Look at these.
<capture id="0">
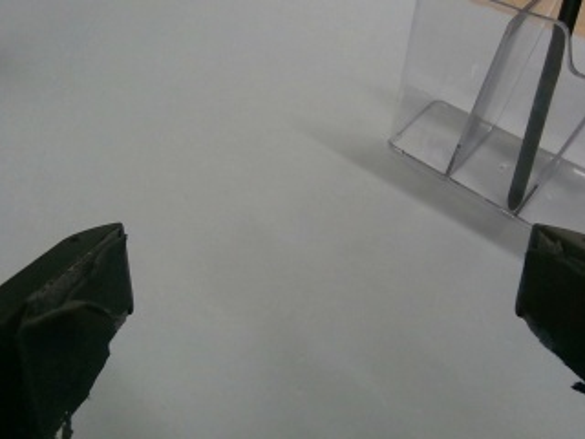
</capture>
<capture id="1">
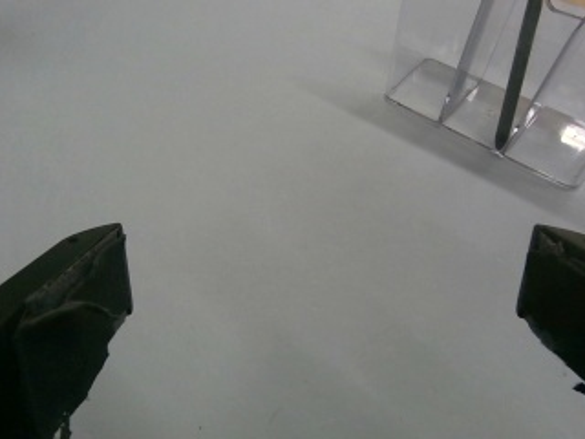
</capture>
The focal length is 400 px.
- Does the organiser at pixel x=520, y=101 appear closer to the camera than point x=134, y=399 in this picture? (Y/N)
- N
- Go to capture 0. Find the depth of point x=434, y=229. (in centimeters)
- I'd say 21.7 centimeters.
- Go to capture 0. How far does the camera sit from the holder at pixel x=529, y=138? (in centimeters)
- The depth is 17.9 centimeters.
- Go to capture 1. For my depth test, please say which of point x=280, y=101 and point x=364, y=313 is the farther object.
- The farther one is point x=280, y=101.
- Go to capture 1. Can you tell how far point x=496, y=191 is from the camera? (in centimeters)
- Point x=496, y=191 sits about 22.8 centimeters away.
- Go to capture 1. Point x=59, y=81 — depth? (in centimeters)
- Depth: 29.5 centimeters.
